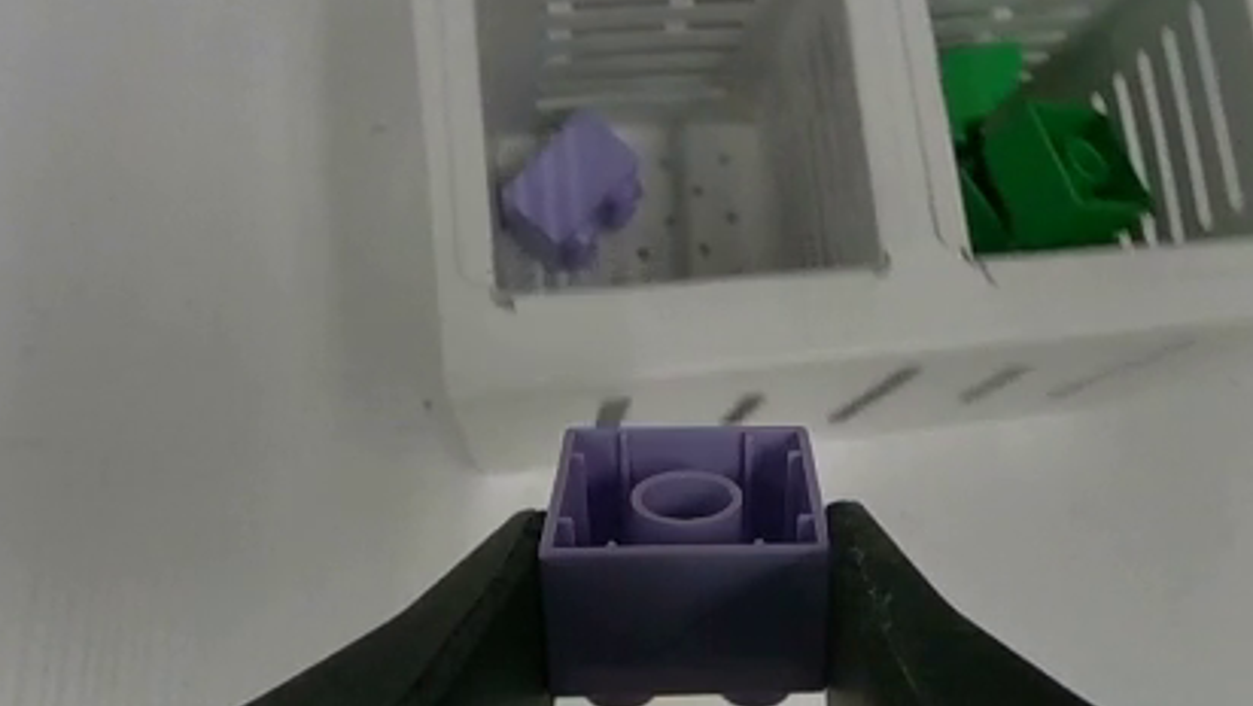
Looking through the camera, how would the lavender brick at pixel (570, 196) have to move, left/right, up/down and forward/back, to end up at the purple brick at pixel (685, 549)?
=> 36 millimeters right / 65 millimeters down / 172 millimeters back.
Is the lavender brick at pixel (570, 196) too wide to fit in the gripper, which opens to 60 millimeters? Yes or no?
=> No.
